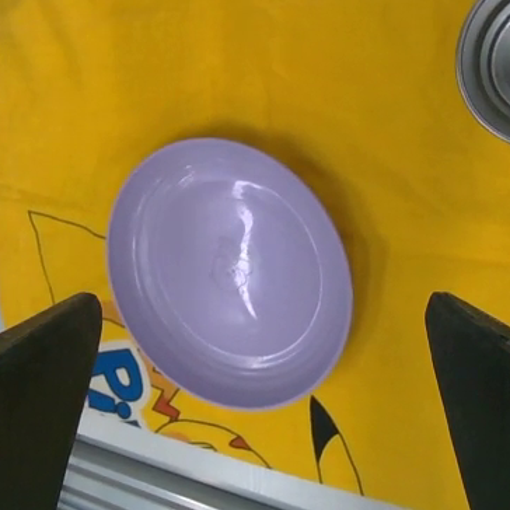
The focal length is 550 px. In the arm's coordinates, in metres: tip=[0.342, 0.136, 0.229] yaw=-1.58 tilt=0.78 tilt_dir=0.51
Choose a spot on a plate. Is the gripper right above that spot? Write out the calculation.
Plate: at (230, 271)
Where the gripper would land: (416, 193)
Offset right in the picture ≈ -0.131 m
Offset up in the picture ≈ -0.068 m
Picture right, in the arm's axes = (cos(yaw), sin(yaw)) = (cos(-1.58), sin(-1.58)) = (-0.009, -1.000)
Picture up, in the arm's axes = (-sin(yaw), cos(yaw)) = (1.000, -0.009)
Move = offset right × picture right + offset up × picture up = -0.131 × (-0.009, -1.000) + (-0.068) × (1.000, -0.009) = (-0.067, 0.132) m
Goal = tip + move = (0.342, 0.136) + (-0.067, 0.132) = (0.275, 0.268) m
Length of the move = √((-0.067)² + 0.132²) = 0.148 m
Lined up (within 0.02 m)? 0.148 ≥ 0.02, so no
